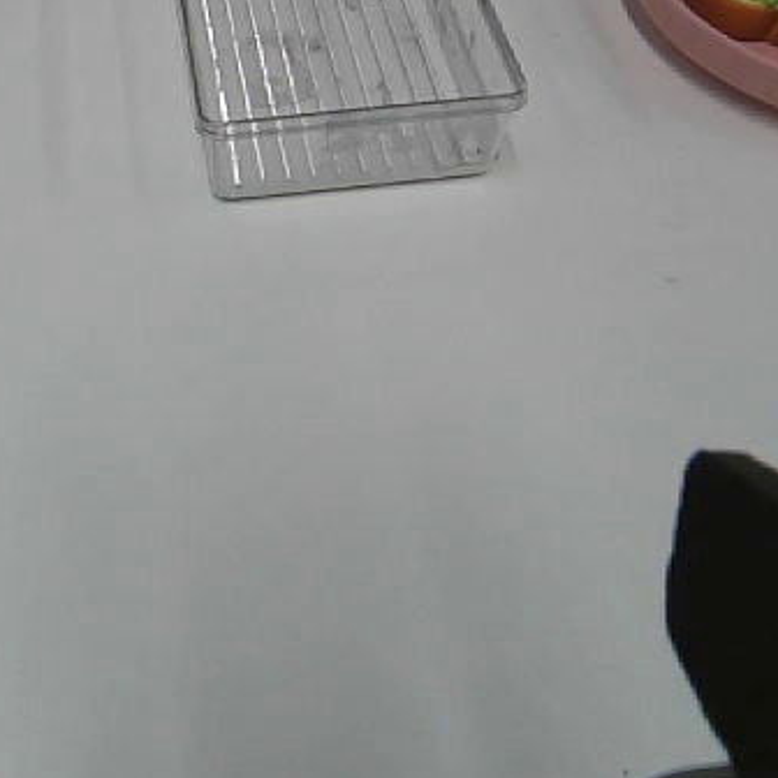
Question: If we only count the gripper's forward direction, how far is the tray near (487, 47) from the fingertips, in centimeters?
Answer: about 38.8 cm

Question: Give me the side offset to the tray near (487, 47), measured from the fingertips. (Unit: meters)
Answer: 0.120 m to the right

